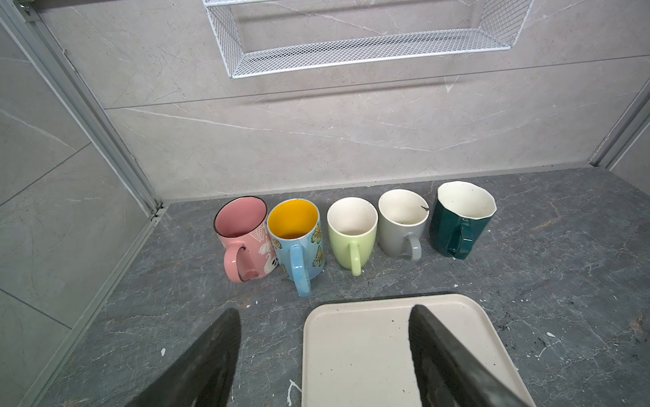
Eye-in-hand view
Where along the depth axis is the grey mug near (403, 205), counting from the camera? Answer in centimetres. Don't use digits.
Forty-one centimetres
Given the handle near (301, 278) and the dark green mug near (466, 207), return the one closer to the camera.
The handle
